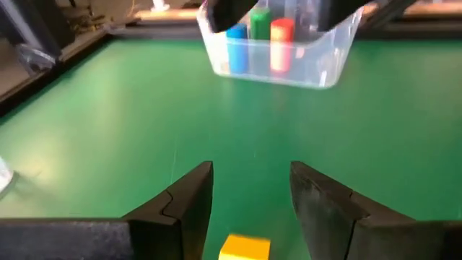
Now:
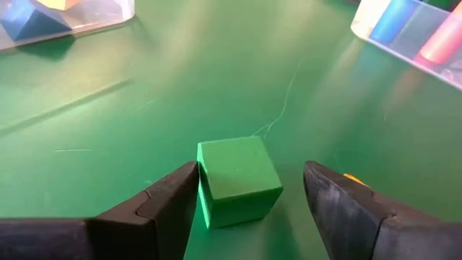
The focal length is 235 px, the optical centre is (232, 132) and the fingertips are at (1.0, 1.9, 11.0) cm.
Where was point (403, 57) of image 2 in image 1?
[263, 76]
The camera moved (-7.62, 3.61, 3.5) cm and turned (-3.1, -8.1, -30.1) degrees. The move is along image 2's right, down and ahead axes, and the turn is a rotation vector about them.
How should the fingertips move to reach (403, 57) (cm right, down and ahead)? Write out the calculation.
Same point in image 1: (263, 76)
Lens distortion: small
With the camera's turn undone = (263, 76) rotated by (3.1, 8.1, 30.1) degrees = (326, 94)
Parallax in x = 326 - 403 = -77 px
Pixels from centre = 326 - 232 = 94 px
Depth = (focal length × move right - pixels from centre × move ahead) / parallax = (235 × (-7.62) - 94 × 3.5) / (-77) = (-1790.7 - 329) / (-77) = -2119.7 / (-77) = 27.5 cm
Right of the camera ≈ 20.3 cm
Down from the camera ≈ -8.9 cm
Offset = (right, down, depth) - fingertips = (20.3, -8.9, 27.5) - (1.0, 1.9, 11.0) = (19.3, -10.8, 16.5) cm
Would closing now pinch that exact spot? no
